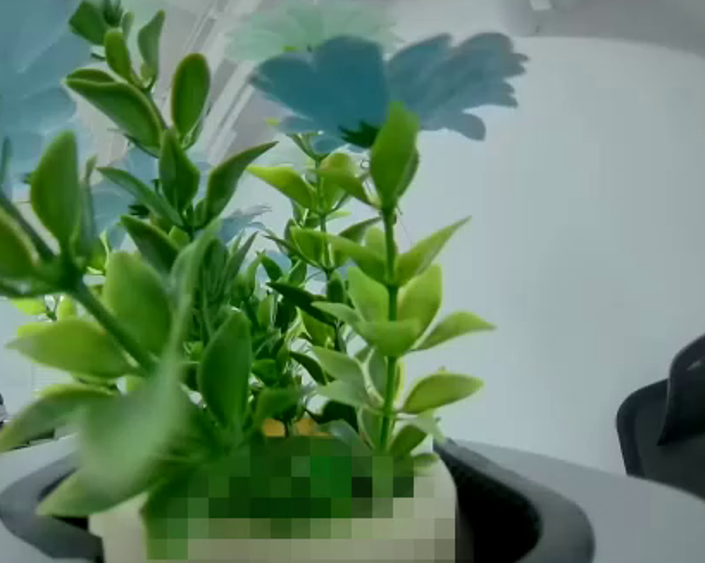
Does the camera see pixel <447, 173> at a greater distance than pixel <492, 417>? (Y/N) Y.
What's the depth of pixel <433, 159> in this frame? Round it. The camera is separated from pixel <433, 159> by 83 centimetres.
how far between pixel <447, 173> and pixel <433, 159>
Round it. Measured in 3D, the distance from pixel <447, 173> to pixel <433, 159> is 7 centimetres.
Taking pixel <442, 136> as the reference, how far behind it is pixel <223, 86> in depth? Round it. Measured from the camera, pixel <223, 86> sits behind pixel <442, 136> by 30 centimetres.
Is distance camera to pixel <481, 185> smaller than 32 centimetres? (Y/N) N.
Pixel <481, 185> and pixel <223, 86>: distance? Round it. The straight-line distance between pixel <481, 185> and pixel <223, 86> is 132 centimetres.
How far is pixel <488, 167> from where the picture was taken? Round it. The estimated depth of pixel <488, 167> from the camera is 72 centimetres.
